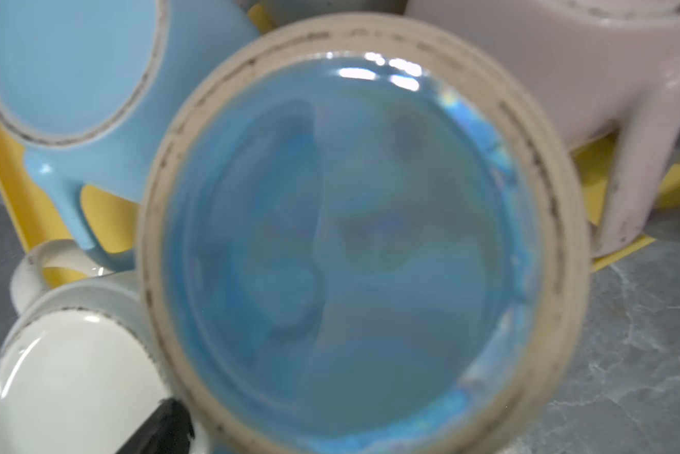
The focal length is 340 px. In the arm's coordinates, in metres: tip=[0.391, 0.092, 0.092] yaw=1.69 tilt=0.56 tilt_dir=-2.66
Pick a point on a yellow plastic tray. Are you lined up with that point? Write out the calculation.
Yellow plastic tray: pixel (27, 203)
Where the gripper would land: (333, 334)
Offset right in the image: about -0.181 m
Offset up in the image: about 0.066 m
Image right, in the arm's axes = (cos(yaw), sin(yaw)) = (cos(1.69), sin(1.69)) = (-0.119, 0.993)
Image up, in the arm's axes = (-sin(yaw), cos(yaw)) = (-0.993, -0.119)
Move = offset right * image right + offset up * image up = -0.181 * (-0.119, 0.993) + 0.066 * (-0.993, -0.119) = (-0.044, -0.188) m
New position = tip + move = (0.391, 0.092) + (-0.044, -0.188) = (0.347, -0.096) m
Length of the move = sqrt((-0.044)^2 + (-0.188)^2) = 0.193 m
Lined up (within 0.02 m)? 0.193 >= 0.02, so no
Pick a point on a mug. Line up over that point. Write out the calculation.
Mug: pixel (601, 4)
Where the gripper would land: (333, 334)
Offset right in the image: about 0.064 m
Offset up in the image: about 0.086 m
Image right, in the arm's axes = (cos(yaw), sin(yaw)) = (cos(1.69), sin(1.69)) = (-0.119, 0.993)
Image up, in the arm's axes = (-sin(yaw), cos(yaw)) = (-0.993, -0.119)
Move = offset right * image right + offset up * image up = 0.064 * (-0.119, 0.993) + 0.086 * (-0.993, -0.119) = (-0.093, 0.053) m
New position = tip + move = (0.391, 0.092) + (-0.093, 0.053) = (0.298, 0.145) m
Length of the move = sqrt((-0.093)^2 + 0.053^2) = 0.107 m
Lined up before the move (within 0.02 m)? 0.107 >= 0.02, so no
